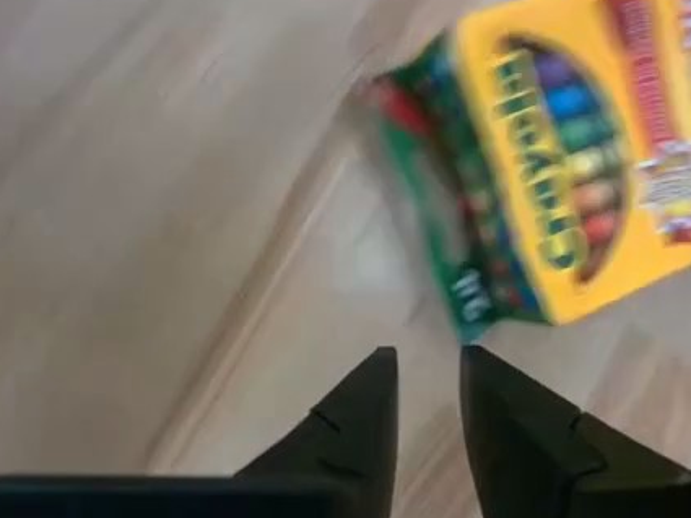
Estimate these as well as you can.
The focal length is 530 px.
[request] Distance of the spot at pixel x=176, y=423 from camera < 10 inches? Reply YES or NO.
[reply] YES
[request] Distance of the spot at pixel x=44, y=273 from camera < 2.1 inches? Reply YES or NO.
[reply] NO
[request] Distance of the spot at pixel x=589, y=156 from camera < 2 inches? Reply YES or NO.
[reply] NO
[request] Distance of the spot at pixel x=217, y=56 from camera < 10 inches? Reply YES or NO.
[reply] YES
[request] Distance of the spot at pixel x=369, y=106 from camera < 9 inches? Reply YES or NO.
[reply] YES
